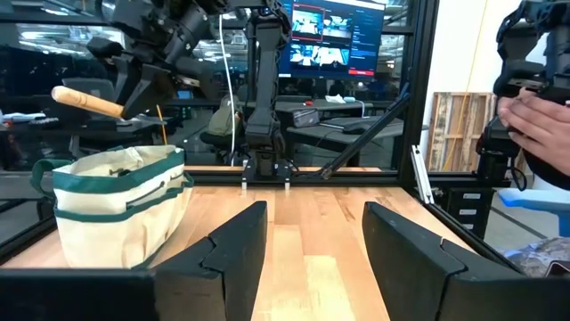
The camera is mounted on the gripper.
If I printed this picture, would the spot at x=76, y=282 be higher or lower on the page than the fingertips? The spot at x=76, y=282 is lower in the picture.
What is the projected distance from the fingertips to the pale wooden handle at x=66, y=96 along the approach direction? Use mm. Roughly 208mm.
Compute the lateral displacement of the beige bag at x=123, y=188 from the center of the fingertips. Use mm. It's 210mm left.
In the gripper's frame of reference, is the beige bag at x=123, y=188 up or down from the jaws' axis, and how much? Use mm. The gripper should go 92mm down.
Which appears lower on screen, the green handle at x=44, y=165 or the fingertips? The fingertips are lower in the photo.
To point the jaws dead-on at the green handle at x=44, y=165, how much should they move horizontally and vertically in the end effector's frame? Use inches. Go 12.5in left and 2.8in down.
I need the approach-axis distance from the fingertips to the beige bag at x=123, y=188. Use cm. 21.8cm from the fingertips.
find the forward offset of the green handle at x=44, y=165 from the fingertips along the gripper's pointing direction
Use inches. About 9.4in, forward only.
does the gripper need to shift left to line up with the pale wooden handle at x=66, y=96 Yes
